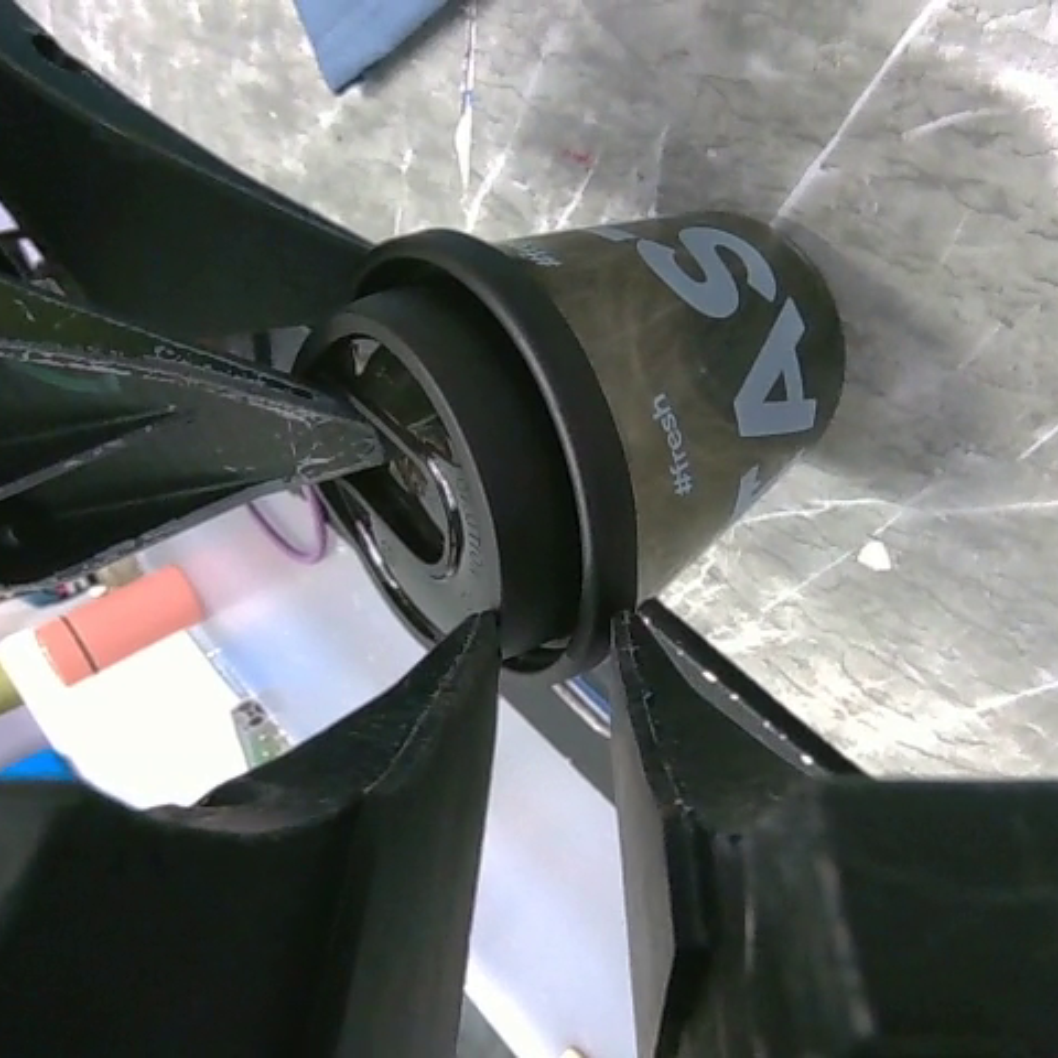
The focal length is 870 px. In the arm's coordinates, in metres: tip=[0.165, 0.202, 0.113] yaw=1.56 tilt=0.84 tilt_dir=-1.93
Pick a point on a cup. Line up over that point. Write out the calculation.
Cup: pixel (721, 375)
Where the gripper would land: (576, 616)
Offset right in the image ≈ -0.008 m, ignoring height (the point only appears right of the landing spot because of the viewpoint)
Offset up in the image ≈ 0.028 m
Image right, in the arm's axes = (cos(yaw), sin(yaw)) = (cos(1.56), sin(1.56)) = (0.011, 1.000)
Image up, in the arm's axes = (-sin(yaw), cos(yaw)) = (-1.000, 0.011)
Move = offset right · image right + offset up · image up = -0.008 · (0.011, 1.000) + 0.028 · (-1.000, 0.011) = (-0.028, -0.008) m
New position = tip + move = (0.165, 0.202) + (-0.028, -0.008) = (0.137, 0.194) m
Length of the move = √((-0.028)² + (-0.008)²) = 0.029 m
Already lined up (within 0.02 m)? 0.029 ≥ 0.02, so no
